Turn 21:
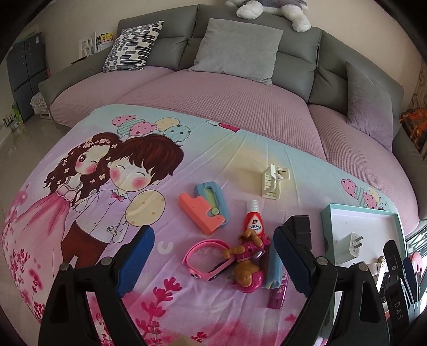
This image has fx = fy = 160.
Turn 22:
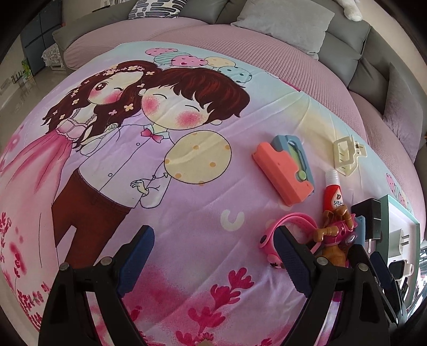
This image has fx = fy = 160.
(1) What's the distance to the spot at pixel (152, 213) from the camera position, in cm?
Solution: 12.9
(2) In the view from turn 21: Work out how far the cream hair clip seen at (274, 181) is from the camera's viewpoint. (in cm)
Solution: 24.4
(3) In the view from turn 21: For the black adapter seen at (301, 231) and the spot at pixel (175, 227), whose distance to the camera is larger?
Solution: spot at pixel (175, 227)
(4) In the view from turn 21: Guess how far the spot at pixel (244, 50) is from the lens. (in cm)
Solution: 56.9
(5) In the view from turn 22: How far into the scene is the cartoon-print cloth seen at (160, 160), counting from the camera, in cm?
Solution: 15.2
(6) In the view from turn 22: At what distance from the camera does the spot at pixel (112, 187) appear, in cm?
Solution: 13.1
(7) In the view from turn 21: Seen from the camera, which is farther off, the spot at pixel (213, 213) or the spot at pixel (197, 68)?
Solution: spot at pixel (197, 68)
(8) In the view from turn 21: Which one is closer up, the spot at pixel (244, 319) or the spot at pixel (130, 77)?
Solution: spot at pixel (244, 319)
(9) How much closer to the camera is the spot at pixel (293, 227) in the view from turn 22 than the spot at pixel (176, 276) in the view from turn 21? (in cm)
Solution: 3.7
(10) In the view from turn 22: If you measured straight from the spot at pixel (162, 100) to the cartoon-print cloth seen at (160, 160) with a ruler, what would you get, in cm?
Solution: 8.5
